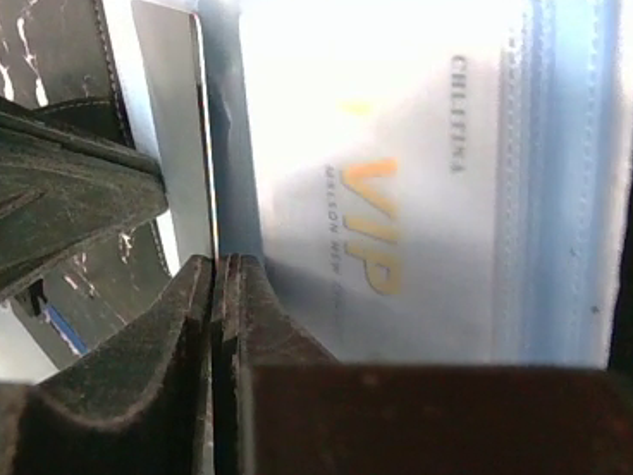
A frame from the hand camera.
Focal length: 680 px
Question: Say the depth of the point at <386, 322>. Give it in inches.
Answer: 5.0in.

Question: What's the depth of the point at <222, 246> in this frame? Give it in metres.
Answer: About 0.172m.

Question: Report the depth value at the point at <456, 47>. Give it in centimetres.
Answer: It's 9.8cm away.

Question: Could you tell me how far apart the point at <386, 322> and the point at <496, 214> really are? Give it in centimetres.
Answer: Roughly 3.4cm.

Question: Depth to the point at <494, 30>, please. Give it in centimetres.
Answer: 9.4cm, roughly.

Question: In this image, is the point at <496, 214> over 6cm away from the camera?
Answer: yes

